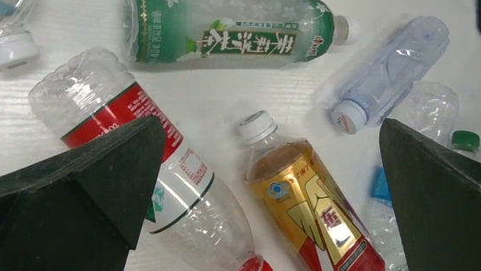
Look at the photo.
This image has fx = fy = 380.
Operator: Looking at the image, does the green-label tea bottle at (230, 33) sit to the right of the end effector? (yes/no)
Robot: No.
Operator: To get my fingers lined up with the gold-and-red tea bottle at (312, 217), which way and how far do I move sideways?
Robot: 2.9 centimetres to the right.
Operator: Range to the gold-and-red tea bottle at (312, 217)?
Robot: 30.3 centimetres.
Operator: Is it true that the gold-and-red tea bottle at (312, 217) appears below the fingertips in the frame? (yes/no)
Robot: Yes.
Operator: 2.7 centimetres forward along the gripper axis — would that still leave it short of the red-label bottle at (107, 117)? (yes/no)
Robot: Yes.
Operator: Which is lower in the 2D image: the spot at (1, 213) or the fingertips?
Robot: The spot at (1, 213).
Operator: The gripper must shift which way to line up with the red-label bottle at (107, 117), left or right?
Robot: Left.
